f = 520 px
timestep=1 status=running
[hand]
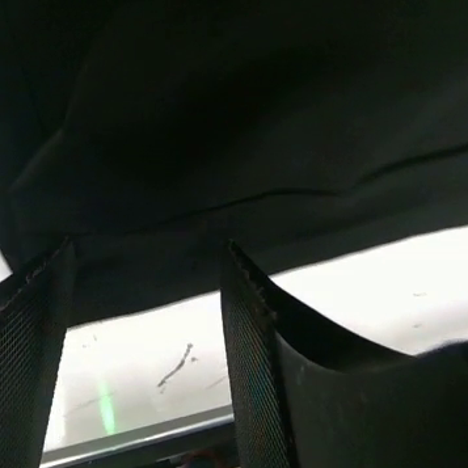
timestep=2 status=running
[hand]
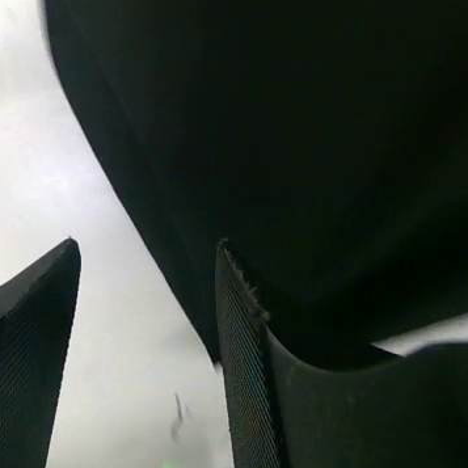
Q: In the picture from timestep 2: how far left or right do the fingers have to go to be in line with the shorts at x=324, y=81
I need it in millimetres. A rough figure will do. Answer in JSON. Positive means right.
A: {"right_mm": 69}
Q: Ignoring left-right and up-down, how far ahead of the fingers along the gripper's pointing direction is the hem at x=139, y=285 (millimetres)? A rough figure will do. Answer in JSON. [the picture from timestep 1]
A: {"value_mm": 7}
